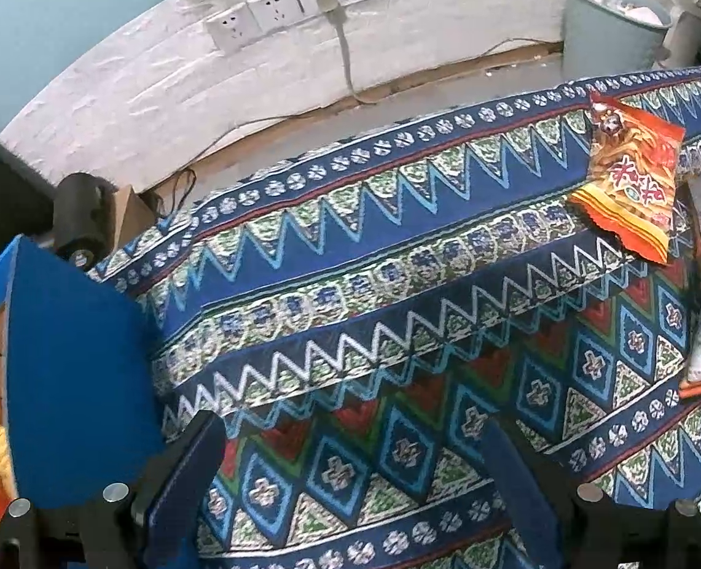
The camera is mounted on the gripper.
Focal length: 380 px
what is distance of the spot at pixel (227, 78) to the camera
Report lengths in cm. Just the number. 63.4
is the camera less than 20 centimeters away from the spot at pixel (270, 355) yes
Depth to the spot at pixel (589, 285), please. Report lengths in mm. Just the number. 147
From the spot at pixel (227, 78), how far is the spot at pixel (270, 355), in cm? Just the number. 67.7
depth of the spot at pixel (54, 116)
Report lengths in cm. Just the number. 52.1
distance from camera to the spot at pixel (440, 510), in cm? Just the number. 12.3
